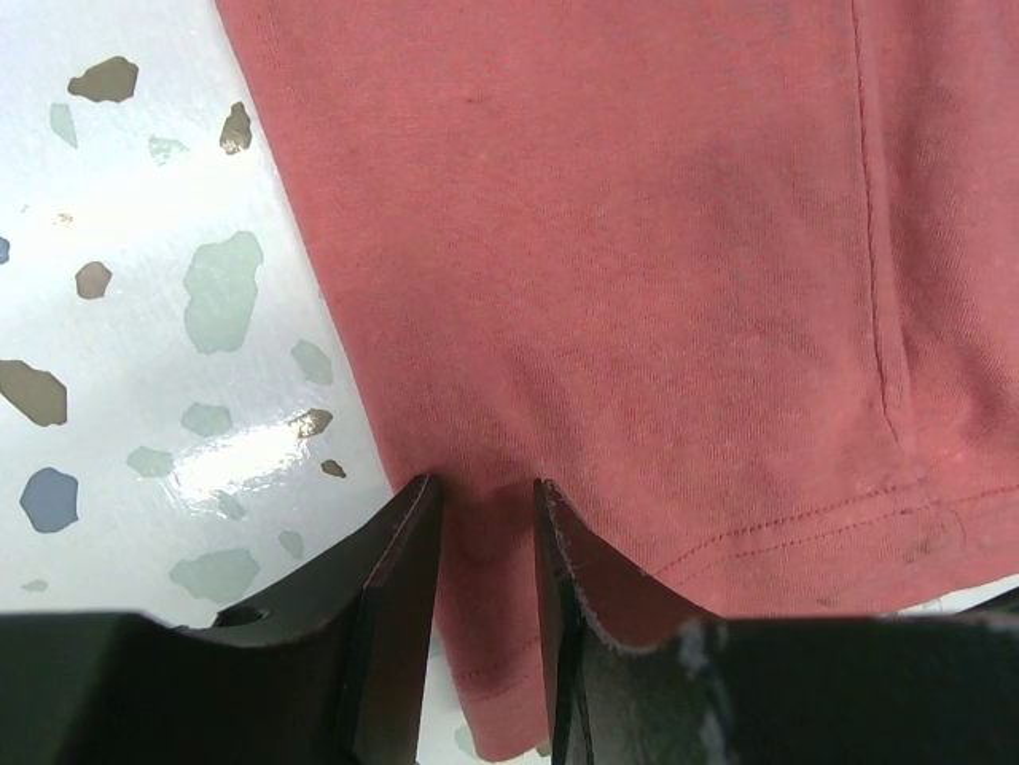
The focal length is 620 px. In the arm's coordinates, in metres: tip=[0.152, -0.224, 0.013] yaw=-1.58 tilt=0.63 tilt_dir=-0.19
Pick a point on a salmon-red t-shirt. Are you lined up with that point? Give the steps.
Salmon-red t-shirt: at (674, 258)
Where the gripper would land if lowered straight down: (483, 483)
Error right in the picture ~ 0.046 m
Error up in the picture ~ 0.054 m
Picture right, in the arm's axes = (cos(yaw), sin(yaw)) = (cos(-1.58), sin(-1.58)) = (-0.009, -1.000)
Picture up, in the arm's axes = (-sin(yaw), cos(yaw)) = (1.000, -0.009)
Move = error right * picture right + error up * picture up = 0.046 * (-0.009, -1.000) + 0.054 * (1.000, -0.009) = (0.054, -0.046) m
Target = tip + move = (0.152, -0.224) + (0.054, -0.046) = (0.206, -0.270) m
Length of the move = sqrt(0.054**2 + (-0.046)**2) = 0.071 m
Lined up (within 0.02 m)? 0.071 >= 0.02, so no
